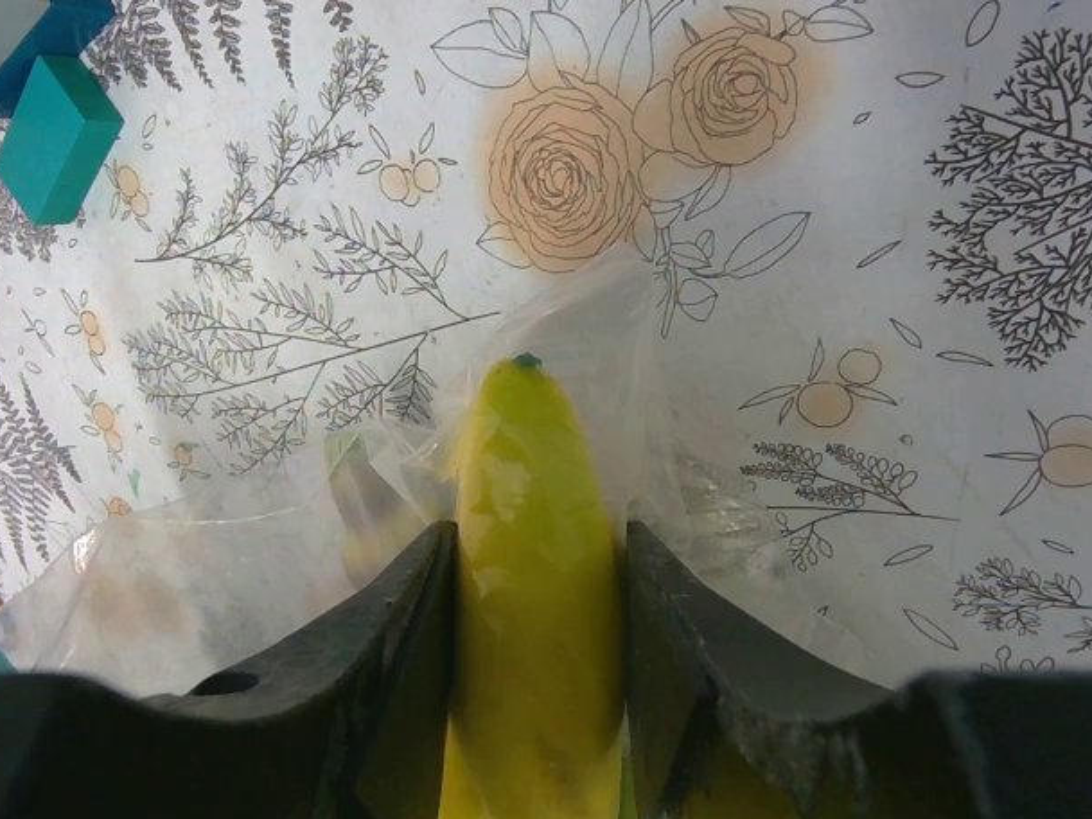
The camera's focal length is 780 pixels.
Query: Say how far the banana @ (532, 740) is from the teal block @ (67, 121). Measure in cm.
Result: The distance is about 22.6 cm.
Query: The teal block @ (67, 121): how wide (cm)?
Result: 3.0 cm, roughly.
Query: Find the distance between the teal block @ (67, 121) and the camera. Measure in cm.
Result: Its depth is about 22.9 cm.
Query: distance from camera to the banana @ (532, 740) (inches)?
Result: The camera is 5.1 in from the banana @ (532, 740).
